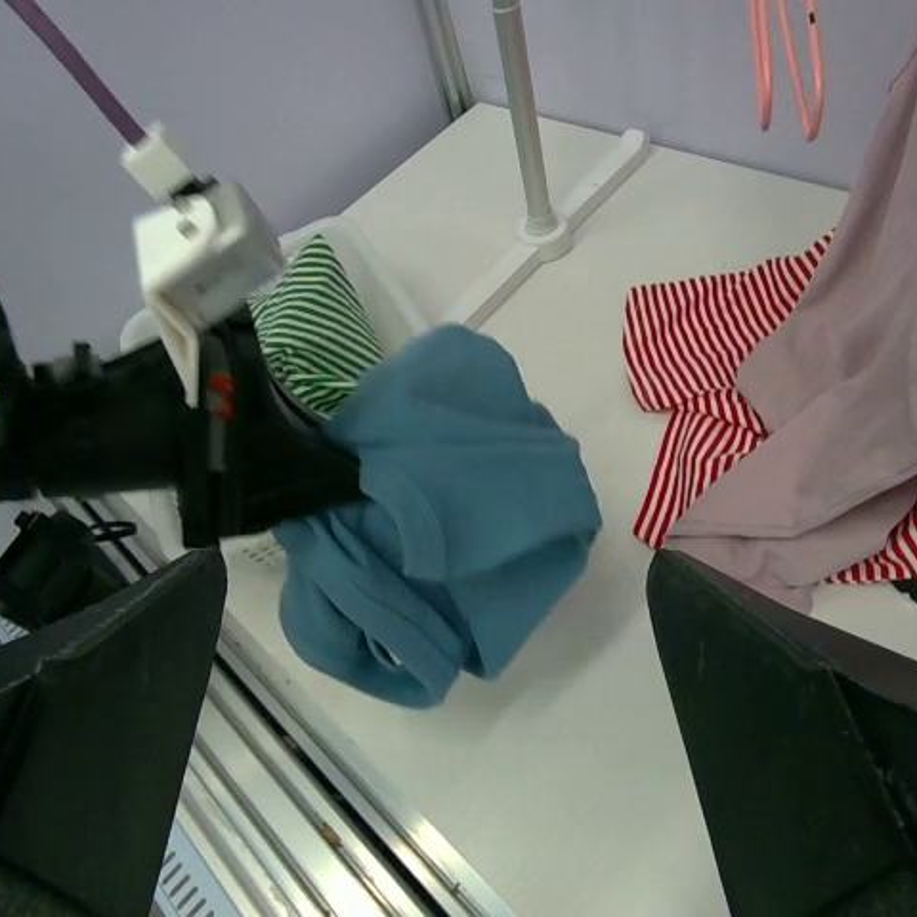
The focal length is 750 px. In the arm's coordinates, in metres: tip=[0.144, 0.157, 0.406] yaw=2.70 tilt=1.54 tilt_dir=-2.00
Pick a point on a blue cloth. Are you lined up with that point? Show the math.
Blue cloth: pixel (421, 583)
Spot straight below the gripper: (618, 890)
Offset right in the image ≈ -0.066 m
Offset up in the image ≈ 0.113 m
Image right, in the arm's axes = (cos(yaw), sin(yaw)) = (cos(2.70), sin(2.70)) = (-0.904, 0.427)
Image up, in the arm's axes = (-sin(yaw), cos(yaw)) = (-0.427, -0.904)
Move = offset right × image right + offset up × image up = -0.066 × (-0.904, 0.427) + 0.113 × (-0.427, -0.904) = (0.011, -0.130) m
Target = tip + move = (0.144, 0.157) + (0.011, -0.130) = (0.155, 0.027) m
Distance to move = √(0.011² + (-0.130)²) = 0.130 m
Lined up (within 0.02 m)? 0.130 ≥ 0.02, so no
